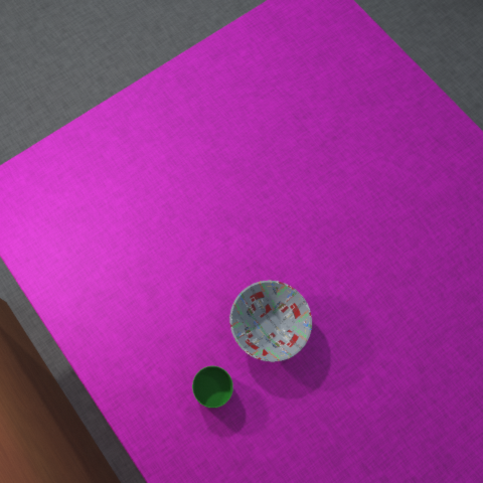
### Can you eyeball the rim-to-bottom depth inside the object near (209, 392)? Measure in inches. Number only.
1.7

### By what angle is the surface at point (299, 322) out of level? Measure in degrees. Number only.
51

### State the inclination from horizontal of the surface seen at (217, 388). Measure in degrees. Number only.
0

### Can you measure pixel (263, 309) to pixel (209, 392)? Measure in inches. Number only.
7.7

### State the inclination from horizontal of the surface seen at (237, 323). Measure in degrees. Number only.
52

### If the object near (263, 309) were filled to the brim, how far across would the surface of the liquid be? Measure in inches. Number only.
5.9

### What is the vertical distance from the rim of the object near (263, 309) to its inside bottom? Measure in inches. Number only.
2.4

